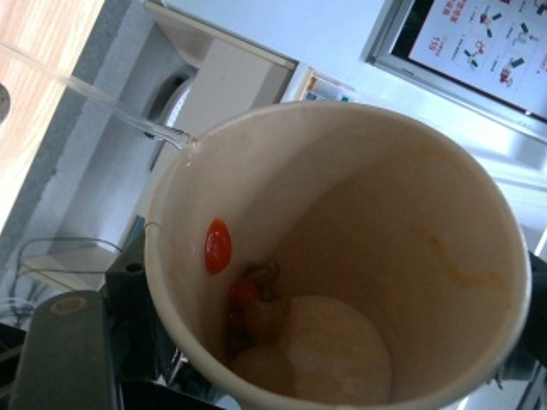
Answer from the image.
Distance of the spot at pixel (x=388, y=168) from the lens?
10 centimeters
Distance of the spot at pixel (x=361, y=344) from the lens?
13 centimeters
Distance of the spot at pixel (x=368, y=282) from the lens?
14 centimeters
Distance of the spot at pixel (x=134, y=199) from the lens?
214 centimeters
